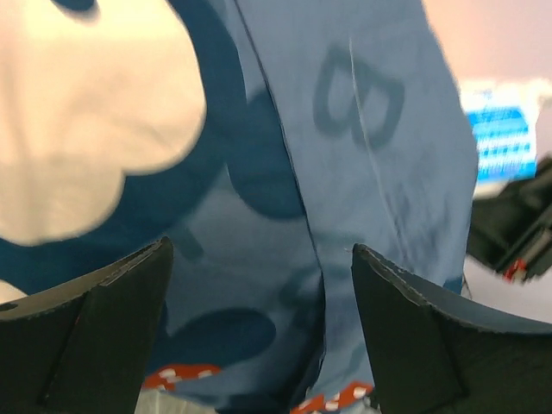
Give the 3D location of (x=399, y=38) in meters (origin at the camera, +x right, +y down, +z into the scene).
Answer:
(0.072, -0.098, 0.193)

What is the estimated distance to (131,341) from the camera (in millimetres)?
108

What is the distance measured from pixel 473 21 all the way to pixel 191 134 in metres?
0.669

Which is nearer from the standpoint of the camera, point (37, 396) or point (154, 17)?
point (37, 396)

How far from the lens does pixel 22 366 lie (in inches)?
2.47

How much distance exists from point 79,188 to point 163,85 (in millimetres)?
59

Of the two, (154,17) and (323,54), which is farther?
(323,54)

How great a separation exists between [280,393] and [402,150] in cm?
17.7

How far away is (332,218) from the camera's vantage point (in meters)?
0.189

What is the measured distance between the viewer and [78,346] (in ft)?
0.263

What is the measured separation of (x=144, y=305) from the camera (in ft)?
0.390

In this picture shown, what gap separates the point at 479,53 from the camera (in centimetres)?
60.7

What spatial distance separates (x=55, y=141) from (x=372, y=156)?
0.157 metres

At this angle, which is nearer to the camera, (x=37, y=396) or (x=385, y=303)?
(x=37, y=396)

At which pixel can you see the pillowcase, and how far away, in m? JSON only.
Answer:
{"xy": [362, 129], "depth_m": 0.187}

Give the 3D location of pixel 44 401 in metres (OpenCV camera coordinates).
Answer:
(-0.050, 0.042, 0.072)

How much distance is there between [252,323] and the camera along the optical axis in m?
0.199

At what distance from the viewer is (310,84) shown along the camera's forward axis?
6.75 inches
